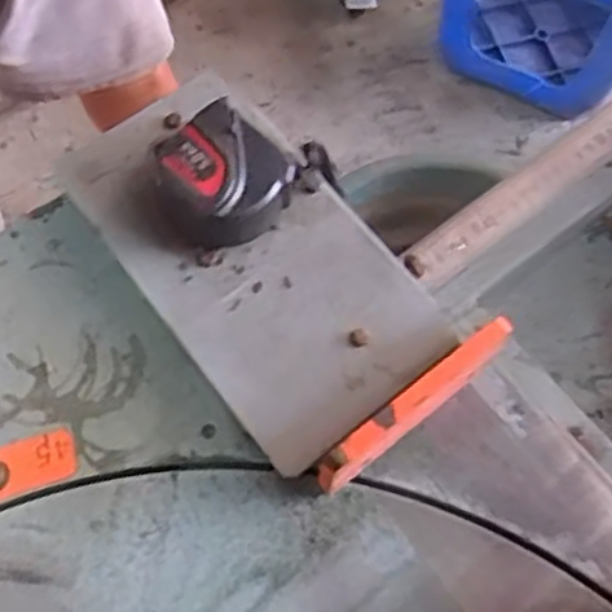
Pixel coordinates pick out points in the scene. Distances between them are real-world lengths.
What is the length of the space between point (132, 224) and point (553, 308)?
28.2cm

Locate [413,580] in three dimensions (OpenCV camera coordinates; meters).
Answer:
(0.048, 0.120, 0.417)

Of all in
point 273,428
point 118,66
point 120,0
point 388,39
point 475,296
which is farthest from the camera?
point 388,39

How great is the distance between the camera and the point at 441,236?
547 millimetres

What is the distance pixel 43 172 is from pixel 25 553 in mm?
975

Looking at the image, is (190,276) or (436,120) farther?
(436,120)

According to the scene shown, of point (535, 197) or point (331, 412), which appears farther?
point (535, 197)

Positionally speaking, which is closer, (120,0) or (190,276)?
(190,276)

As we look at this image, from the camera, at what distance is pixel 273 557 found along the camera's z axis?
419mm

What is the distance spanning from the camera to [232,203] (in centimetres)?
41.4

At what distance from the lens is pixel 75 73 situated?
78.1 cm

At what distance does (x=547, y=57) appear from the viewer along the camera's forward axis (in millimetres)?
1354

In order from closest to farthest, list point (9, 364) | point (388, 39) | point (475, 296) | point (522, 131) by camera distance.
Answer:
point (9, 364) → point (475, 296) → point (522, 131) → point (388, 39)

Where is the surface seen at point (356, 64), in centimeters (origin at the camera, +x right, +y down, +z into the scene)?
(8.1, -38.8, 138.8)

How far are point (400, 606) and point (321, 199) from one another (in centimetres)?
19.1

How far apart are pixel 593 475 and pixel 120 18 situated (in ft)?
1.76

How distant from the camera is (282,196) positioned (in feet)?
1.43

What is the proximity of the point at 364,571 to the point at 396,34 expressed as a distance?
129.1 cm

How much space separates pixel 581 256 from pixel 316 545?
28.8cm

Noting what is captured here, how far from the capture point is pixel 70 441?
0.43 meters

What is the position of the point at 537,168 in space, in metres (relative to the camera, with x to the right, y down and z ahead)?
(0.149, -0.089, 0.566)

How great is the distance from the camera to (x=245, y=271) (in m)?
0.43

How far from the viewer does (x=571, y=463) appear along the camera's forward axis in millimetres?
439
